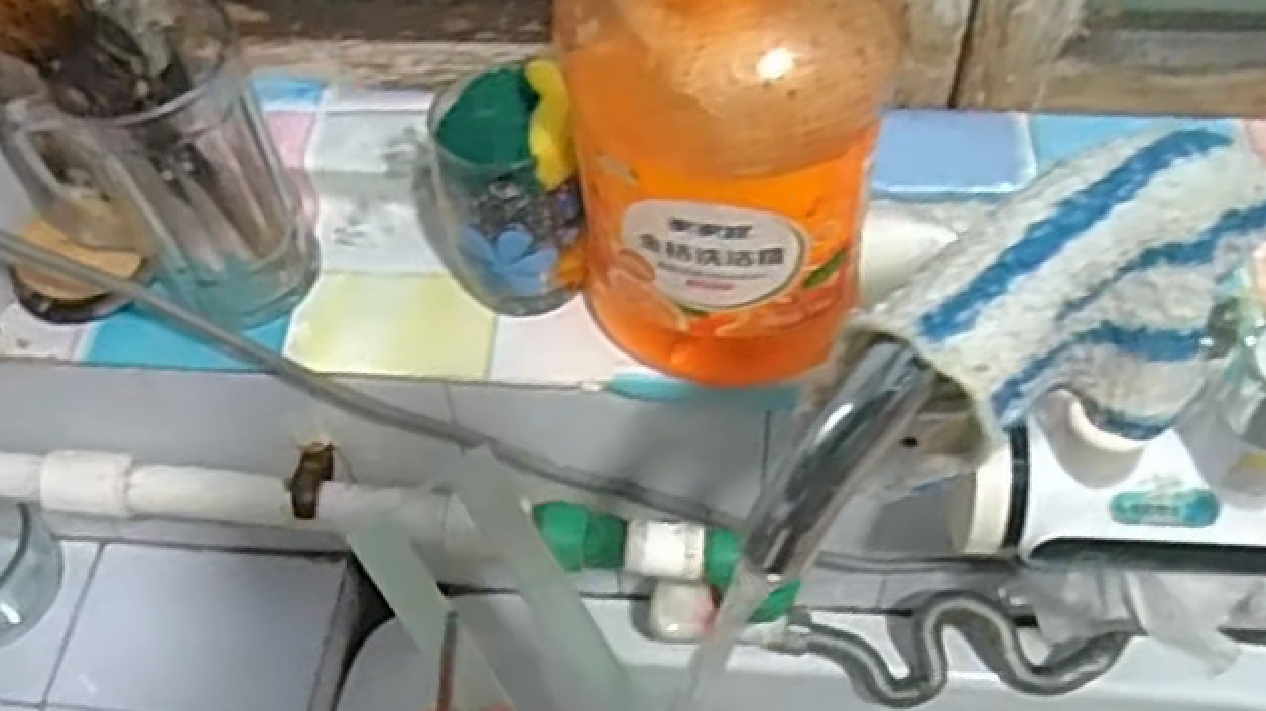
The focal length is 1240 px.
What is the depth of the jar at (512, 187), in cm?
54.7
